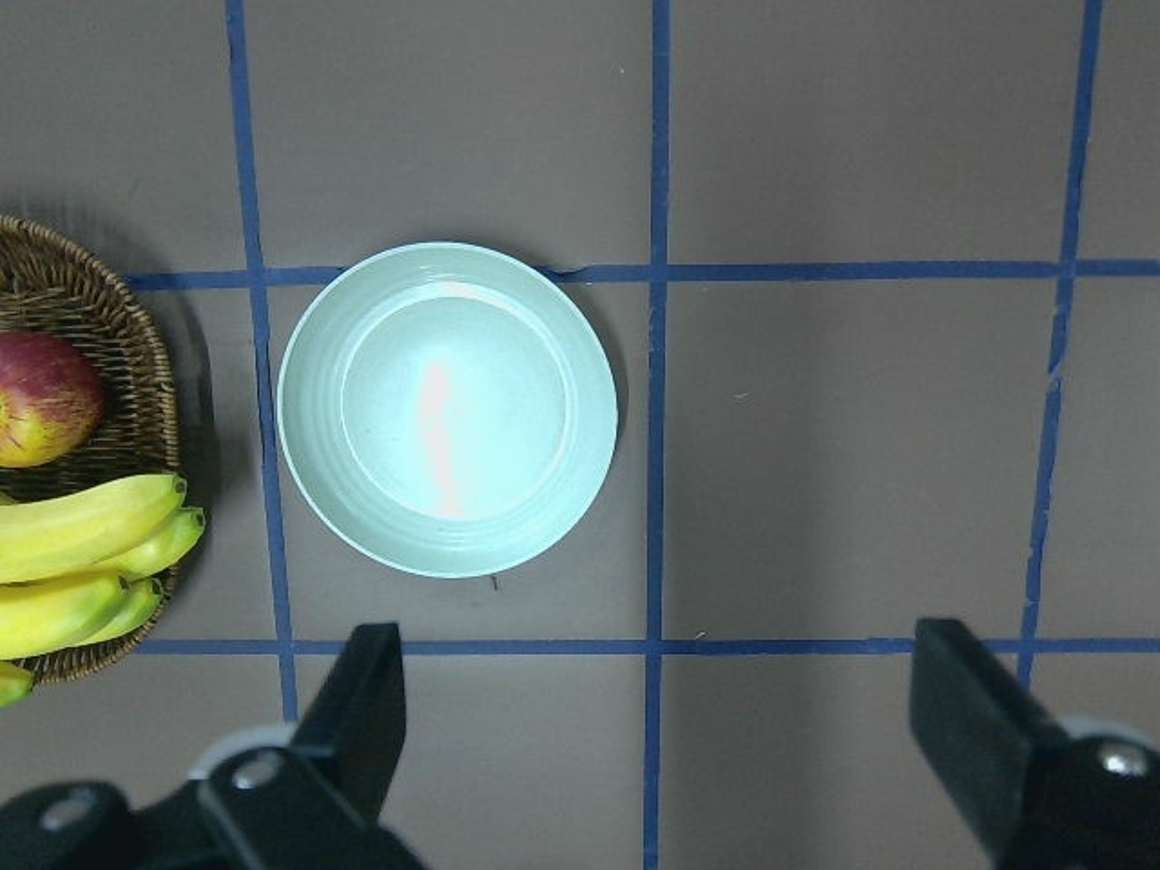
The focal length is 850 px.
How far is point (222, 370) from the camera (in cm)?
51.3
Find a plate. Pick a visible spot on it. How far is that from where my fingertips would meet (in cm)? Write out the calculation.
Where the fingertips would meet: pixel (655, 638), depth ≈ 15.9 cm
Plate: pixel (448, 394), depth ≈ 50.8 cm
Forward = object depth - fingertip depth = 50.8 - 15.9 = 34.9 cm
Right of the fingertips ≈ -9.9 cm
Down from the fingertips ≈ -6.1 cm
Total distance = sqrt(forward^2 + right^2 + down^2) = sqrt(34.9^2 + (-9.9)^2 + (-6.1)^2) = 36.8 cm
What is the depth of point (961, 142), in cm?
48.2
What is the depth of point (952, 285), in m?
0.498
